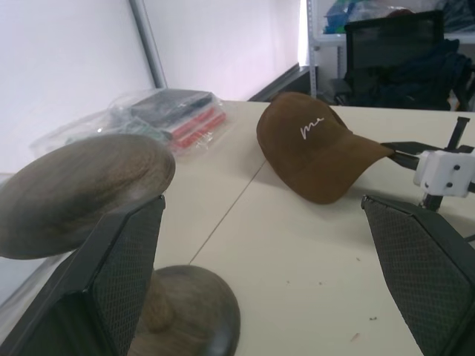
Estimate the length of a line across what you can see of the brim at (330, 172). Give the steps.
Physical size ≈ 12.6 cm
Endpoints: (299, 194), (376, 142)
Apparent size = √((376 - 299)² + (194 - 142)²) = 93 px
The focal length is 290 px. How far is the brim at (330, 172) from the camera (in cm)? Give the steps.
Depth = focal length · physical size / apparent size = 290 · 12.6 / 93 = 39.3 cm
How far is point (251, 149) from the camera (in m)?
0.572
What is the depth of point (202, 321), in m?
0.286
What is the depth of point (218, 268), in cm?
35.4
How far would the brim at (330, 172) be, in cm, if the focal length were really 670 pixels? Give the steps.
Depth = focal length · physical size / apparent size = 670 · 12.6 / 93 = 90.8 cm
